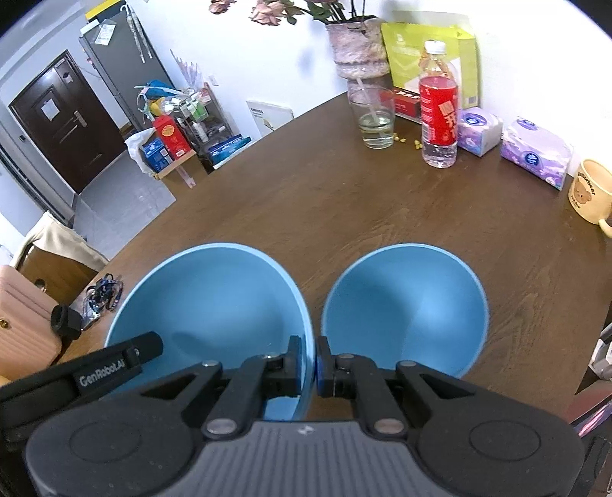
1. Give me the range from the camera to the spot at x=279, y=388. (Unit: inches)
Looking through the camera, the spot at x=279, y=388 is about 3.6 in away.
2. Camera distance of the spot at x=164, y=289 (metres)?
Seen from the camera, the spot at x=164, y=289 lies at a depth of 0.175 m.
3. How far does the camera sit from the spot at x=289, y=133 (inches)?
Looking through the camera, the spot at x=289, y=133 is about 25.0 in away.
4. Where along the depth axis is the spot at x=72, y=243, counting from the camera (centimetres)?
Seen from the camera, the spot at x=72, y=243 lies at a depth of 58.0 cm.
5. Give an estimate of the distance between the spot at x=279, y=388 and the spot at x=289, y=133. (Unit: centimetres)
The estimated distance from the spot at x=289, y=133 to the spot at x=279, y=388 is 66.7 cm.
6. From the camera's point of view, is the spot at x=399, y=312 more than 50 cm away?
No
